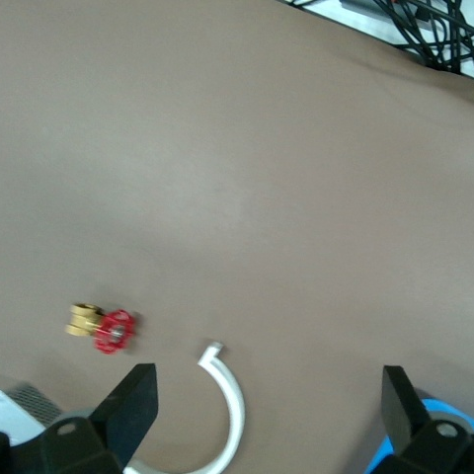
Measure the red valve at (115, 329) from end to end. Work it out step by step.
True size ≈ 4.8 cm
Opposite edges: (102, 350), (126, 312)
Apparent size = sqrt((126 - 102)^2 + (350 - 312)^2) = 45 px
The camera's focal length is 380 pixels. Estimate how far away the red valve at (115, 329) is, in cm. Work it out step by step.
Distance from the camera = focal length * true size / apparent size = 380 * 4.8 / 45 = 40.5 cm
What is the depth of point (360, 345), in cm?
45.2
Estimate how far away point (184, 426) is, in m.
0.460
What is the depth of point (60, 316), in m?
0.474
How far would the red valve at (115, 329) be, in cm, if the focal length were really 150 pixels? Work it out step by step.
Distance from the camera = focal length * true size / apparent size = 150 * 4.8 / 45 = 16.0 cm
